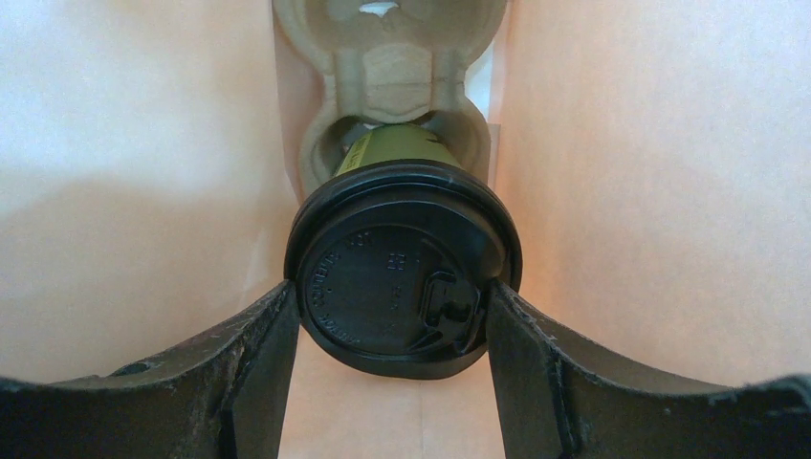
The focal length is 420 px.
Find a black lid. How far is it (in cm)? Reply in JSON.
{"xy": [404, 243], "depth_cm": 13.3}
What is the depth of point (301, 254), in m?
0.14
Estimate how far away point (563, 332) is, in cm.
9.7
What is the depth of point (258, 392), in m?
0.10
